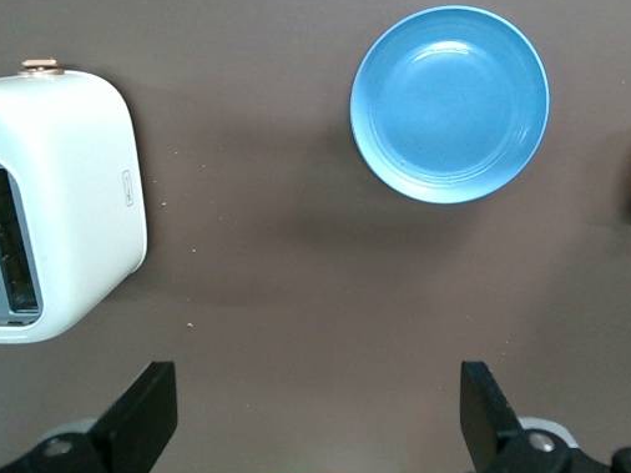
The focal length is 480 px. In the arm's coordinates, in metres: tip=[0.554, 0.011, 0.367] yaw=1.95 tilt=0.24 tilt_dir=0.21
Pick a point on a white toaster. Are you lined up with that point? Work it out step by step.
White toaster: at (49, 226)
Going straight down, the gripper lands at: (354, 140)
Error right in the picture ≈ -0.244 m
Error up in the picture ≈ -0.036 m
Picture right, in the arm's axes = (cos(yaw), sin(yaw)) = (cos(1.95), sin(1.95)) = (-0.370, 0.929)
Picture up, in the arm's axes = (-sin(yaw), cos(yaw)) = (-0.929, -0.370)
Move = error right × picture right + error up × picture up = -0.244 × (-0.370, 0.929) + (-0.036) × (-0.929, -0.370) = (0.124, -0.213) m
Target = tip + move = (0.554, 0.011) + (0.124, -0.213) = (0.678, -0.202) m
Distance to move = √(0.124² + (-0.213)²) = 0.246 m
Lined up (within 0.02 m)? 0.246 ≥ 0.02, so no
